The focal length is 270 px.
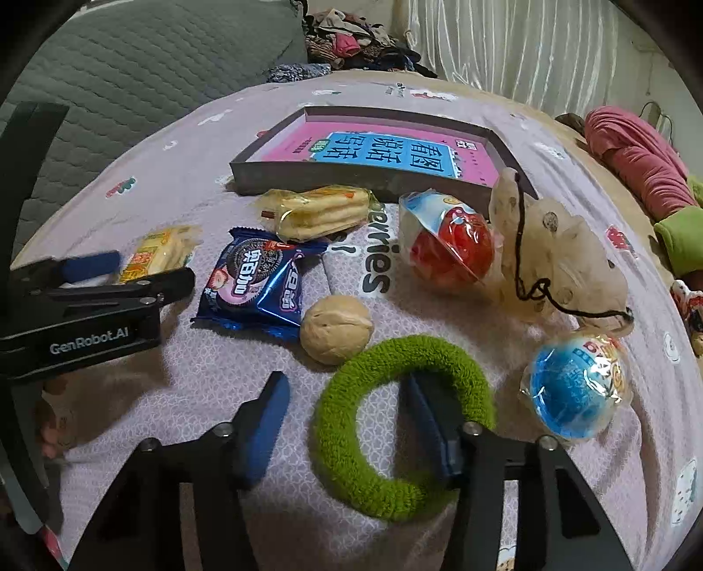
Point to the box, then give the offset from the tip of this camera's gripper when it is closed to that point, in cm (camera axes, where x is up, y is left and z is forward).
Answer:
[378, 149], offset (22.9, -3.5, 16.0)

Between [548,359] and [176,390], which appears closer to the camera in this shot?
[548,359]

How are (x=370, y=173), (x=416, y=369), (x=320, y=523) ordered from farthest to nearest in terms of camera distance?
(x=370, y=173) > (x=416, y=369) > (x=320, y=523)

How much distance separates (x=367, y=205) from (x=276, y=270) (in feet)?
0.320

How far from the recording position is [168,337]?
0.445 feet

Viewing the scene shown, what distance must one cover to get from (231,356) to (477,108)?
0.761 meters

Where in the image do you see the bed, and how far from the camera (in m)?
(184, 382), 0.118 m

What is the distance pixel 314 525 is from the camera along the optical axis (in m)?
0.078

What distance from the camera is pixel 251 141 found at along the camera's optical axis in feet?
1.072

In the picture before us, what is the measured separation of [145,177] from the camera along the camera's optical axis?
10.86 inches

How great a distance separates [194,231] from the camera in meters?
0.198

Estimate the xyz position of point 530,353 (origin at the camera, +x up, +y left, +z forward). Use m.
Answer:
(-0.026, -0.100, 0.123)

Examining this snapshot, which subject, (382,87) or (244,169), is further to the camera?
(382,87)

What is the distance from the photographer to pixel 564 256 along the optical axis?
0.085 m

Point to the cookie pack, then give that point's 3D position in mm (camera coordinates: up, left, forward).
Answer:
(256,286), at (11, 48, 135)

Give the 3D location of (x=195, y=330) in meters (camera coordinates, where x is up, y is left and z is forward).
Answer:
(-0.014, 0.090, 0.140)

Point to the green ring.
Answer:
(402, 426)

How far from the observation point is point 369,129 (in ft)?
1.118

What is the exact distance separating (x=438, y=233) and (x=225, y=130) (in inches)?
17.96

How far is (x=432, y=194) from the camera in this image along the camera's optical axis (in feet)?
0.447
